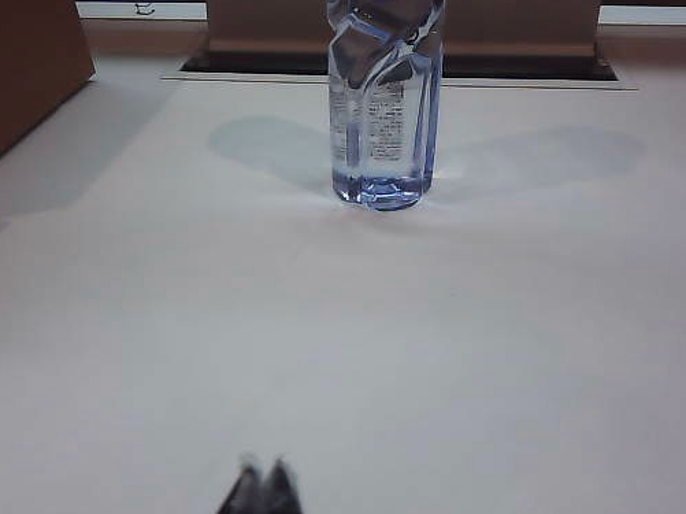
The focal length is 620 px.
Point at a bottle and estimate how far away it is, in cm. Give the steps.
Location: (385, 82)
Endpoints: (327, 57), (442, 57)
Size in pixels = 442 - 327 = 115 px
Real size ~ 6.0 cm
Distance from the camera = focal length * real size / size in pixels = 620 * 6.0 / 115 = 32.3 cm
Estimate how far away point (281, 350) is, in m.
0.278
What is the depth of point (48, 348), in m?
0.284
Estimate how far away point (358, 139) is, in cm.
34.5
